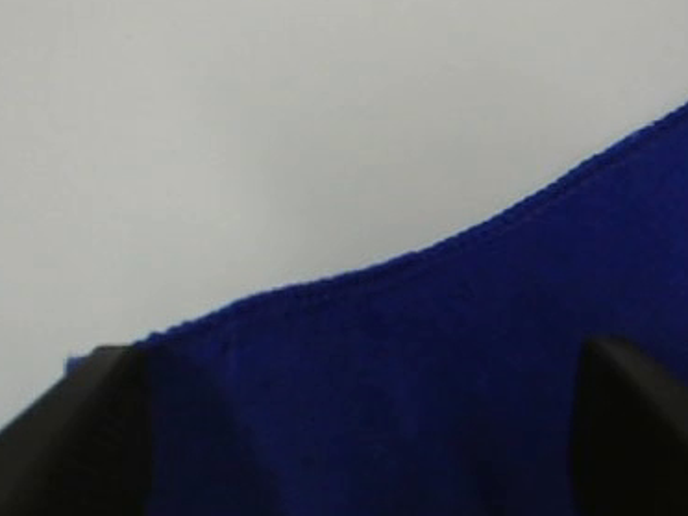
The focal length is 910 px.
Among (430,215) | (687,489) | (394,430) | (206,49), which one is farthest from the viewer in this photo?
(206,49)

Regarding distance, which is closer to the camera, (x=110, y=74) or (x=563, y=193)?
(x=563, y=193)

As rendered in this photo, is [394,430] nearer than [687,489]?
No

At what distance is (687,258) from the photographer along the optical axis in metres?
0.18

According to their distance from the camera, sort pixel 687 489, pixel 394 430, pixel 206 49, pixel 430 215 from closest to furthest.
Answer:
1. pixel 687 489
2. pixel 394 430
3. pixel 430 215
4. pixel 206 49

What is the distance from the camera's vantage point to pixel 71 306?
0.21 m

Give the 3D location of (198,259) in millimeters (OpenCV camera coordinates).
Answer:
(-33, 0, 211)

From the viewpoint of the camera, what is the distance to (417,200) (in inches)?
7.95

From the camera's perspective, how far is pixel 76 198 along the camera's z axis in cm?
23.0

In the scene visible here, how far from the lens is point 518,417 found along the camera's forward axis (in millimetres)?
162

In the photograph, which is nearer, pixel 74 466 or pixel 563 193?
pixel 74 466

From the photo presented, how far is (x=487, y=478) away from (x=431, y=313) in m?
0.03

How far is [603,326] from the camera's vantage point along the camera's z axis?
173 mm

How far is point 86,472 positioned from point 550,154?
0.13 metres

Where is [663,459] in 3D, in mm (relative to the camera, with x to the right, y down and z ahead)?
(32, 20, 94)

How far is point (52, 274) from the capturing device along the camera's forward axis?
0.22 meters

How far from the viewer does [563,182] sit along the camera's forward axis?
18.7 centimetres

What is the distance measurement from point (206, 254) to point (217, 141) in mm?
32

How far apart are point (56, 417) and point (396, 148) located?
127mm

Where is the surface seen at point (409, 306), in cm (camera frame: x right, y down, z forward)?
(1.2, 0.9, 16.9)

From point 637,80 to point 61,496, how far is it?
156 mm

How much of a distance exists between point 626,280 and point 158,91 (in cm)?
13.0

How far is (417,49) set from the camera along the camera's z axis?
0.22 metres
